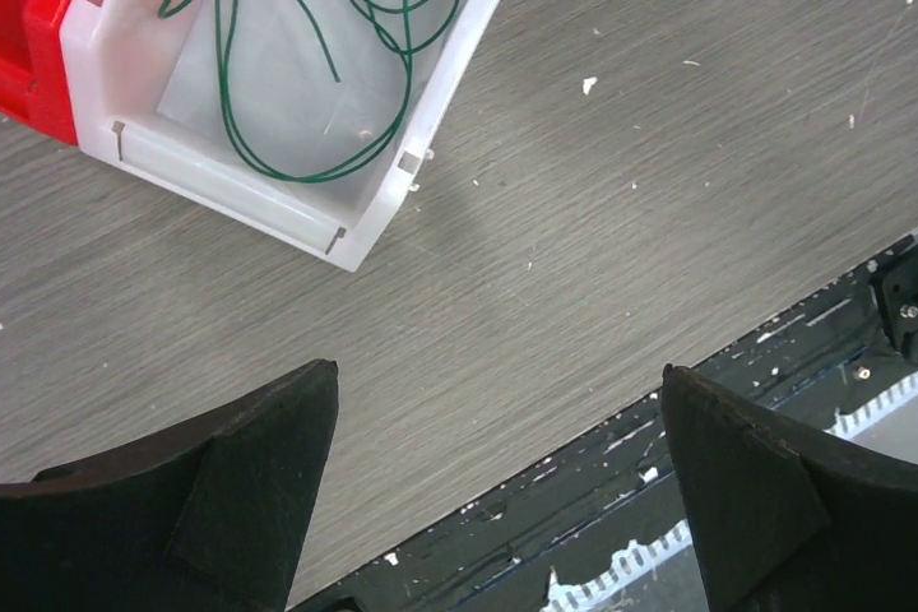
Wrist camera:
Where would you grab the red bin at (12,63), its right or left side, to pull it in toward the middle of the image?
Right.
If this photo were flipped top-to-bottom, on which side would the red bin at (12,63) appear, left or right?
Left.
